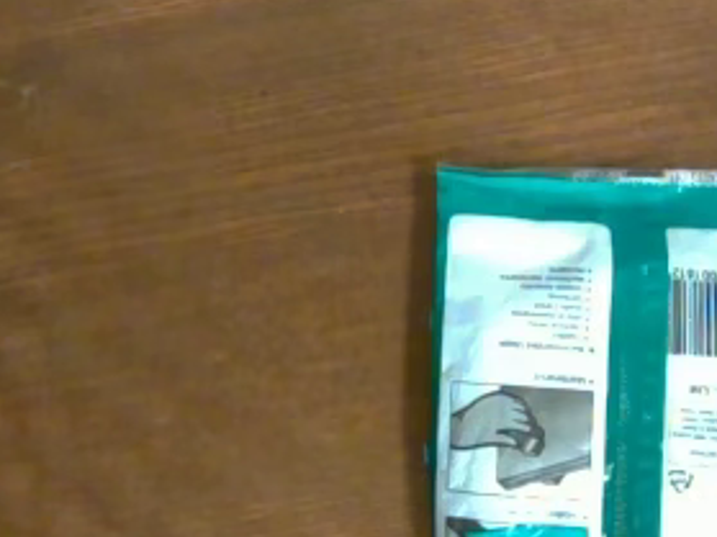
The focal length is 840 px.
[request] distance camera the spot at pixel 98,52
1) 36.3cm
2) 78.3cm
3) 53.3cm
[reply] 1) 36.3cm
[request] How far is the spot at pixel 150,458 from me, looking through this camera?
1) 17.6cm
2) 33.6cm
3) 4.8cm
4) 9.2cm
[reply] 2) 33.6cm
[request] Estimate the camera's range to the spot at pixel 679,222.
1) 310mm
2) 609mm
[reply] 1) 310mm
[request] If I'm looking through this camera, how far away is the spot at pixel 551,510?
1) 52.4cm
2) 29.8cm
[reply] 2) 29.8cm
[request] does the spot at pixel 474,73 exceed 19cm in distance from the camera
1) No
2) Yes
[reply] 2) Yes
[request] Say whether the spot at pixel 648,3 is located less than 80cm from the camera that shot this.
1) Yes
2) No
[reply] 1) Yes
